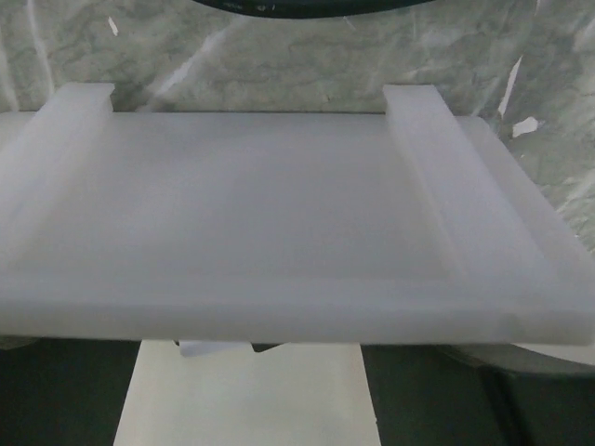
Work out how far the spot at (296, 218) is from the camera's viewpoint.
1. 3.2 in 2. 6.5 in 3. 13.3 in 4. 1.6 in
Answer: 1. 3.2 in
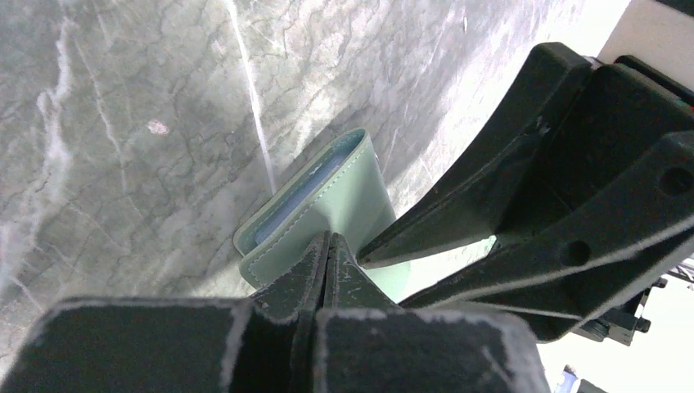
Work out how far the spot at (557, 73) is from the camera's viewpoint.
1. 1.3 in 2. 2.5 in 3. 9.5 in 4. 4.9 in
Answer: 4. 4.9 in
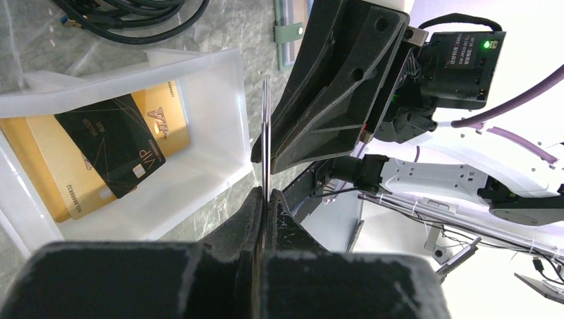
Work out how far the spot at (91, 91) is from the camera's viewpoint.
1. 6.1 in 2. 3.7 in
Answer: 1. 6.1 in
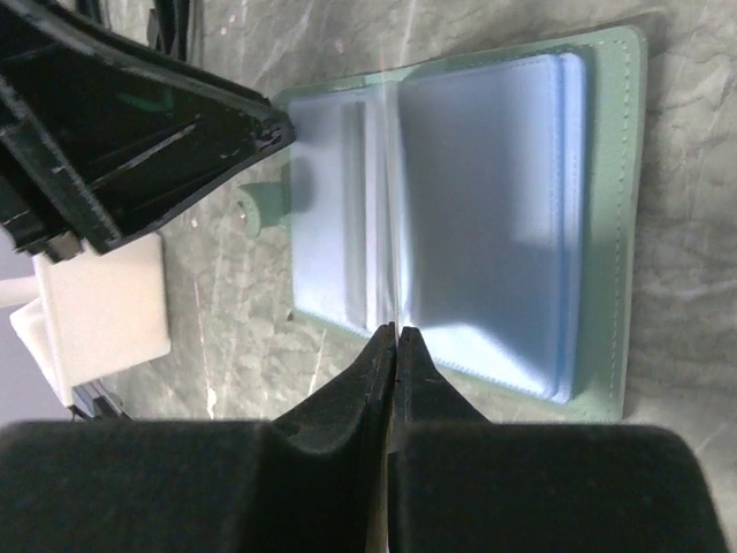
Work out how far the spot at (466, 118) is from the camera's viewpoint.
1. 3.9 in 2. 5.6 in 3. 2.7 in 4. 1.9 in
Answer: 2. 5.6 in
